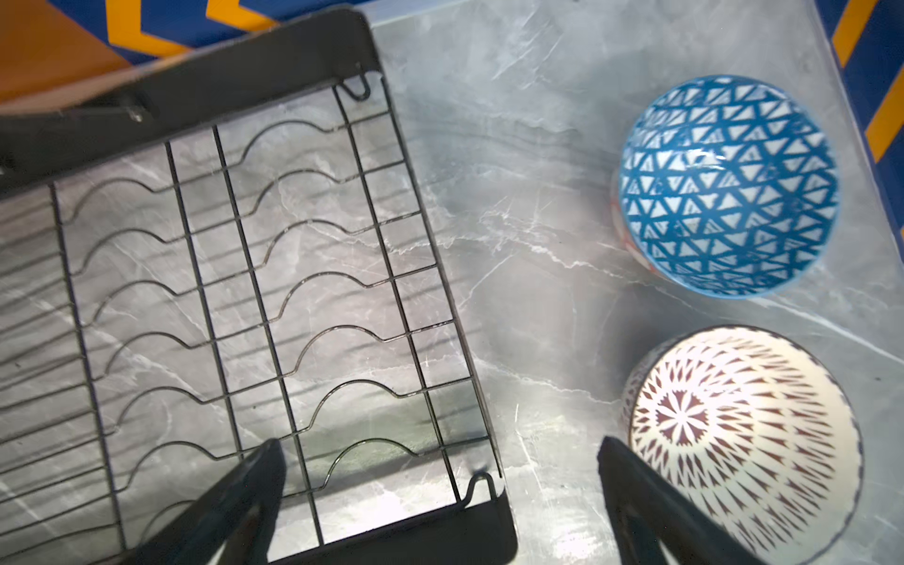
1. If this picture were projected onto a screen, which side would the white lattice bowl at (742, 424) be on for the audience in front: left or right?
right
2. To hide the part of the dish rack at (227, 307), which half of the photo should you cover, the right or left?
left
